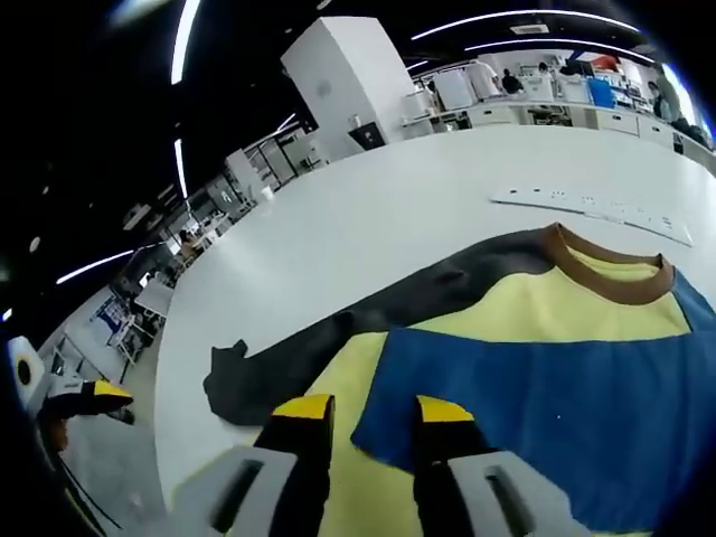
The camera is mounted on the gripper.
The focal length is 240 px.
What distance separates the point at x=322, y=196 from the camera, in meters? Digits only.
0.646
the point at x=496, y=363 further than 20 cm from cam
No.
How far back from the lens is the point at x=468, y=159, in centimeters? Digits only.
41.4
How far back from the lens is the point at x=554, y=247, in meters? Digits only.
0.150
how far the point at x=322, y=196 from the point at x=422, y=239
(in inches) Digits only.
19.0
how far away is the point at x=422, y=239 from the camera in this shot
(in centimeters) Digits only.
26.1
